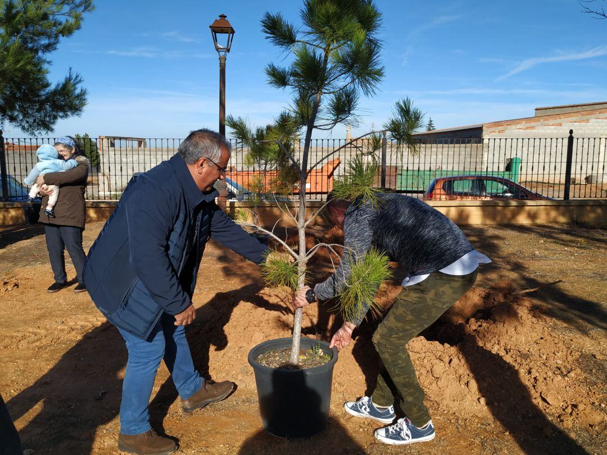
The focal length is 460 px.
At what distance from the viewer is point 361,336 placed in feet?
12.0

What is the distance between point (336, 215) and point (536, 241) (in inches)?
271

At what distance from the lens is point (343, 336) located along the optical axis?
272 centimetres

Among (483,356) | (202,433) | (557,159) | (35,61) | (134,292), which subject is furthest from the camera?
(557,159)

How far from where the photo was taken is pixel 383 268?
98.2 inches

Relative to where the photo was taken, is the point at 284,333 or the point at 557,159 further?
the point at 557,159

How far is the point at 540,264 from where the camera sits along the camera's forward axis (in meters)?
6.66

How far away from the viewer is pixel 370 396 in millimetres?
3043

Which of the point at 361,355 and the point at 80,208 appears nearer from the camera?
the point at 361,355

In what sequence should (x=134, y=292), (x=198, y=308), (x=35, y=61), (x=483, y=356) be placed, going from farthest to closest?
(x=35, y=61) > (x=198, y=308) > (x=483, y=356) > (x=134, y=292)

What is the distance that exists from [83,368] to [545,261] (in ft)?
20.4

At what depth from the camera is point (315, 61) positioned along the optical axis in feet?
8.83

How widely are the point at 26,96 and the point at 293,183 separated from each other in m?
8.26

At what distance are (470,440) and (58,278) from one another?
4.70 m

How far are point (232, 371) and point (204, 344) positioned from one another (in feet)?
1.72

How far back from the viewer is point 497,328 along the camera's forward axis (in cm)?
368

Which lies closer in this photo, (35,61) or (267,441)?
(267,441)

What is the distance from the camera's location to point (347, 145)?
2926 millimetres

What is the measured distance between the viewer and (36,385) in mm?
3279

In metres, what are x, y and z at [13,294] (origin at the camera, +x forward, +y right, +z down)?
(5.30, -3.32, 0.77)

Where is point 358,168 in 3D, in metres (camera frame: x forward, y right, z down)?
(2.53, 0.30, -0.32)

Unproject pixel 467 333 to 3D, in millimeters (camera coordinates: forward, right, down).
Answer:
(3832, 1360, 881)

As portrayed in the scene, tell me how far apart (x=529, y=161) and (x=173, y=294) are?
2112 centimetres
